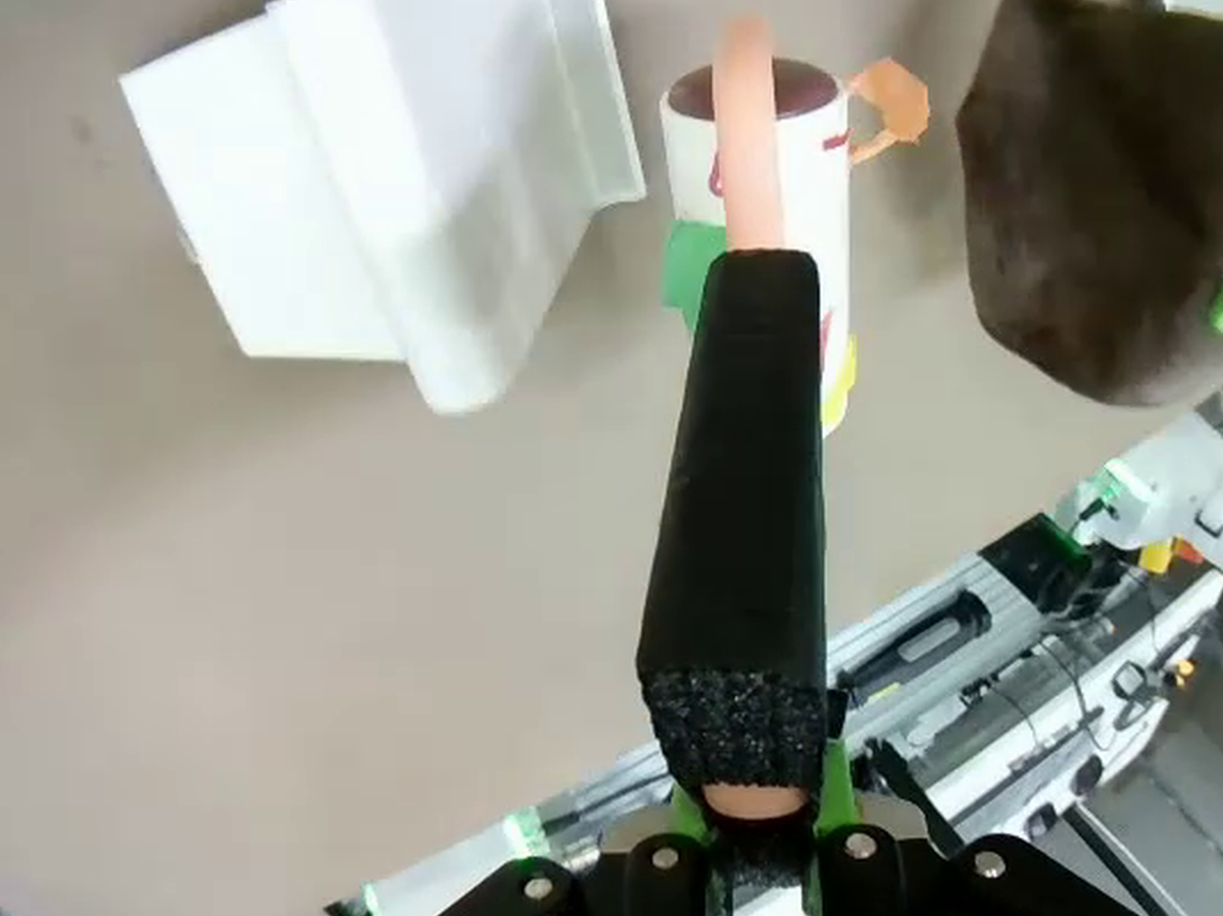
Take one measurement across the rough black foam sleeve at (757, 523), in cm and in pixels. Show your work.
True span ≈ 1.8 cm
Edges: (663, 523), (821, 523)
Span in the image = 821 - 663 = 158 px
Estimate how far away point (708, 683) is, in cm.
8.4
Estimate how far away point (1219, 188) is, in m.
0.216
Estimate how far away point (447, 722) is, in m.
0.399
